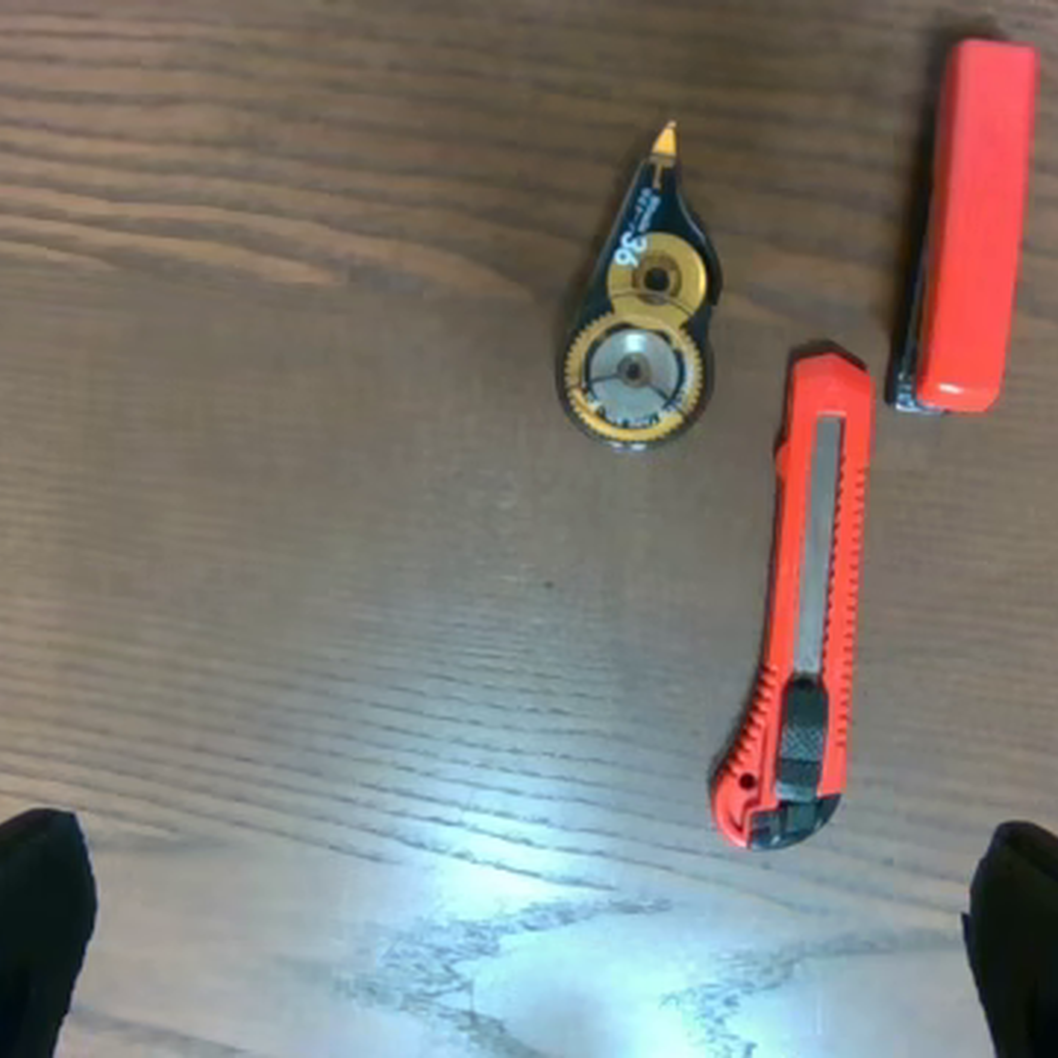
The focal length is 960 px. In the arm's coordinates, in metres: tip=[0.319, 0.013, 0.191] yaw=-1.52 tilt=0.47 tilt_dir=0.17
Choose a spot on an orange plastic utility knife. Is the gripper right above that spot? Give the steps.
Orange plastic utility knife: at (783, 768)
Going straight down, the gripper lands at: (562, 646)
Error right in the image: about 0.065 m
Error up in the image: about -0.033 m
Image right, in the arm's axes = (cos(yaw), sin(yaw)) = (cos(-1.52), sin(-1.52)) = (0.051, -0.999)
Image up, in the arm's axes = (-sin(yaw), cos(yaw)) = (0.999, 0.051)
Move = error right * image right + error up * image up = 0.065 * (0.051, -0.999) + (-0.033) * (0.999, 0.051) = (-0.030, -0.067) m
Target = tip + move = (0.319, 0.013) + (-0.030, -0.067) = (0.289, -0.054) m
Length of the move = sqrt((-0.030)^2 + (-0.067)^2) = 0.073 m
Lined up (within 0.02 m)? 0.073 >= 0.02, so no
